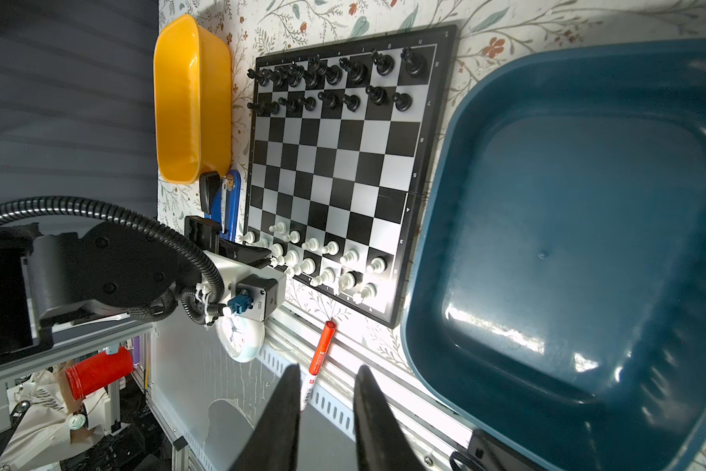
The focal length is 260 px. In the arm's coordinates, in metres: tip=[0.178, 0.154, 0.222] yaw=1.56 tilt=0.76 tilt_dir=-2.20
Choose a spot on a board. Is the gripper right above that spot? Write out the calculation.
Board: at (340, 165)
Going straight down, the gripper lands at: (455, 272)
Gap right in the picture ≈ -0.127 m
Gap up in the picture ≈ 0.109 m
Picture right, in the arm's axes = (cos(yaw), sin(yaw)) = (cos(1.56), sin(1.56)) = (0.011, 1.000)
Picture up, in the arm's axes = (-sin(yaw), cos(yaw)) = (-1.000, 0.011)
Move = gap right × picture right + gap up × picture up = -0.127 × (0.011, 1.000) + 0.109 × (-1.000, 0.011) = (-0.110, -0.126) m
Goal = tip + move = (0.178, 0.154) + (-0.110, -0.126) = (0.068, 0.028) m
Distance to move = √((-0.110)² + (-0.126)²) = 0.167 m
Lined up (within 0.02 m)? 0.167 ≥ 0.02, so no
